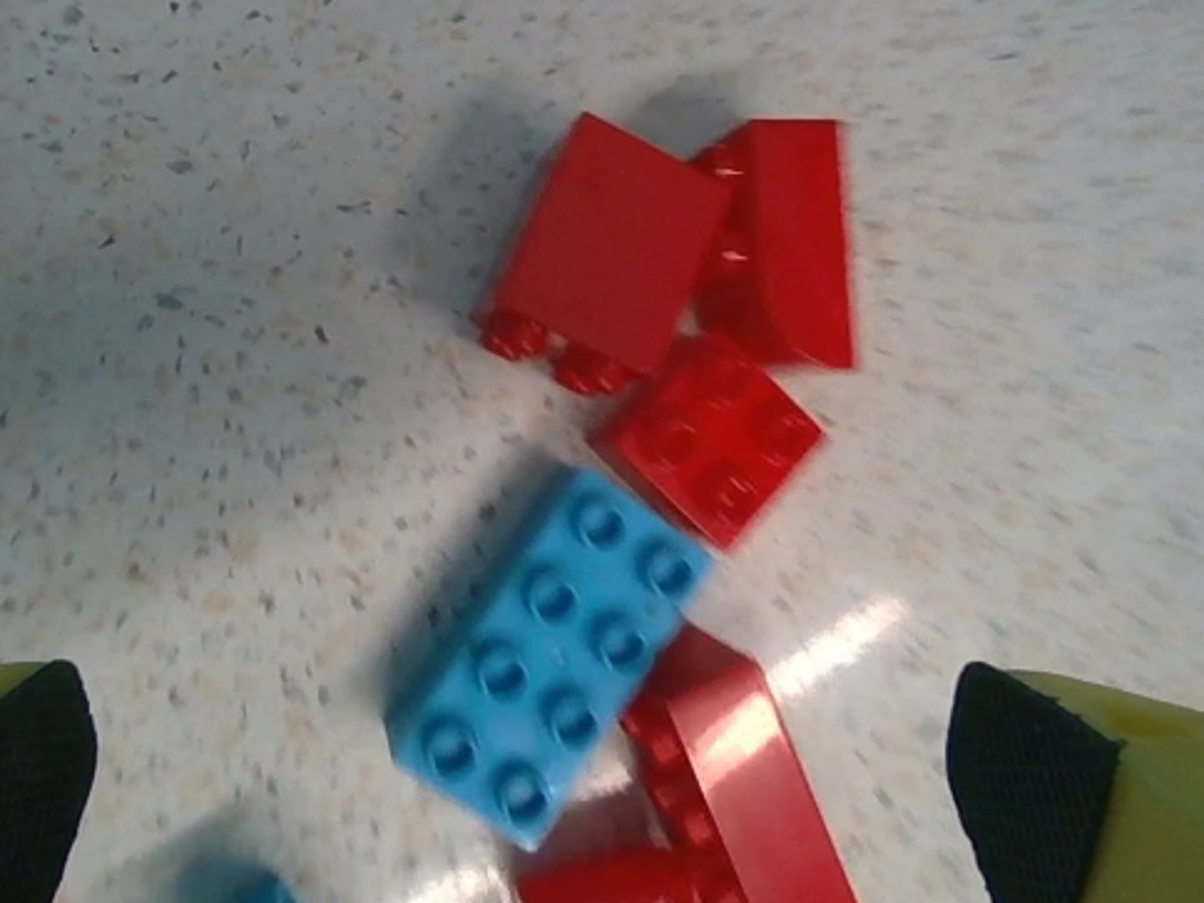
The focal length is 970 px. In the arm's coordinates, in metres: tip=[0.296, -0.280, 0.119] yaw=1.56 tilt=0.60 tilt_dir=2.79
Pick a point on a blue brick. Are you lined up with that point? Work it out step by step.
Blue brick: at (543, 677)
Where the gripper would land if lowered vertically: (407, 578)
Offset right in the picture ≈ 0.023 m
Offset up in the picture ≈ -0.016 m
Picture right, in the arm's axes = (cos(yaw), sin(yaw)) = (cos(1.56), sin(1.56)) = (0.011, 1.000)
Picture up, in the arm's axes = (-sin(yaw), cos(yaw)) = (-1.000, 0.011)
Move = offset right * picture right + offset up * picture up = 0.023 * (0.011, 1.000) + (-0.016) * (-1.000, 0.011) = (0.016, 0.023) m
New position = tip + move = (0.296, -0.280) + (0.016, 0.023) = (0.312, -0.257) m
Length of the move = sqrt(0.016^2 + 0.023^2) = 0.028 m
Lined up (within 0.02 m)? 0.028 >= 0.02, so no
